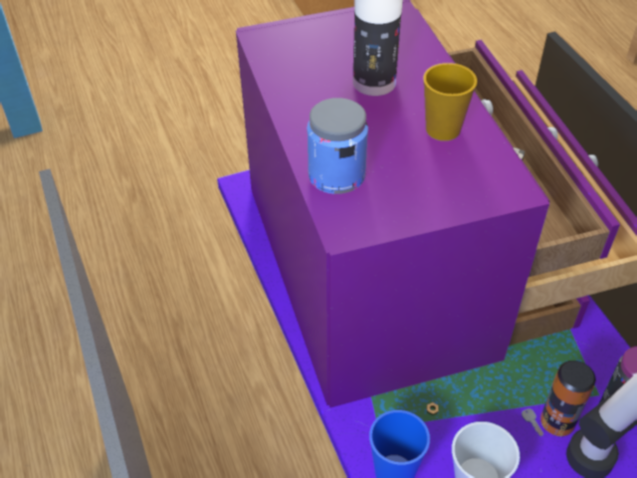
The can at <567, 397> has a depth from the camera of 3.8 ft.
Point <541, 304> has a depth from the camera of 4.1 ft.
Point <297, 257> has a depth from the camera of 4.0 ft.
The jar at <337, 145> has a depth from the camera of 3.3 ft.
